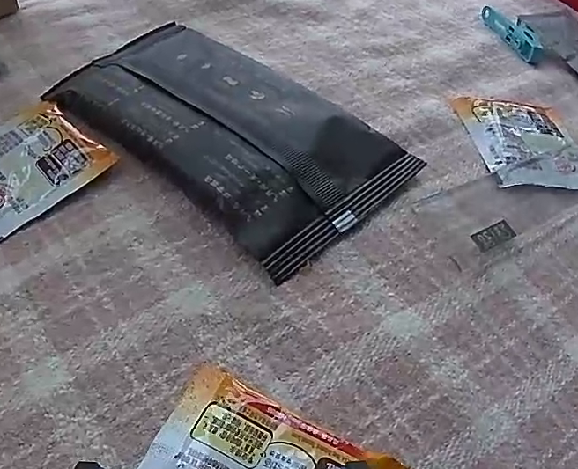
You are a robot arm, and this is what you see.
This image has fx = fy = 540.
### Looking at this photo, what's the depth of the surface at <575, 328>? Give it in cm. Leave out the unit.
16.7

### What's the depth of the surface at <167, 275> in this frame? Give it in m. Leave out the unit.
0.163

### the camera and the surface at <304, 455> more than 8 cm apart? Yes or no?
yes

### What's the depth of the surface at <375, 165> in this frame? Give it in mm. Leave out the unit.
198

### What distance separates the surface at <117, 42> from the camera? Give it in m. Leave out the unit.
0.259

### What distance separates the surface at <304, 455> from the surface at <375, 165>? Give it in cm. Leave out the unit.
11.2

